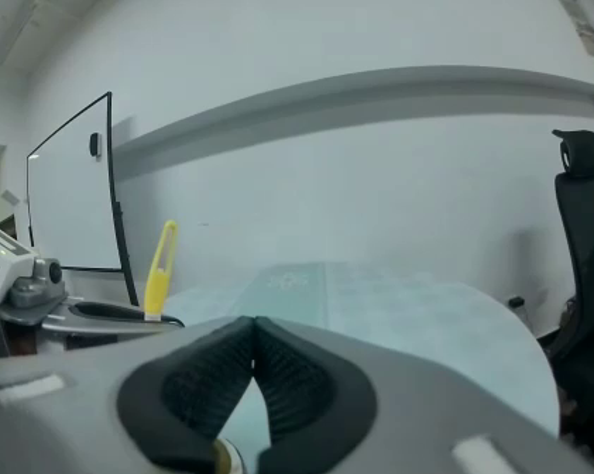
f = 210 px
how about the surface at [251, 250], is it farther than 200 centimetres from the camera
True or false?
false
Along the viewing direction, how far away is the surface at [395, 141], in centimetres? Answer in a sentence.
The surface at [395, 141] has a depth from the camera of 87.4 centimetres.
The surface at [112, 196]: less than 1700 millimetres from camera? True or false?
true
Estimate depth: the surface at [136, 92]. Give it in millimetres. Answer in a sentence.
Along the camera's viewing axis, the surface at [136, 92] is 783 millimetres out.
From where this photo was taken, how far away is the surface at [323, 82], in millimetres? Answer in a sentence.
The distance between the lens and the surface at [323, 82] is 732 millimetres.
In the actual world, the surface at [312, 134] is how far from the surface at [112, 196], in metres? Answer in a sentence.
The Euclidean distance from the surface at [312, 134] to the surface at [112, 196] measures 0.996 metres.
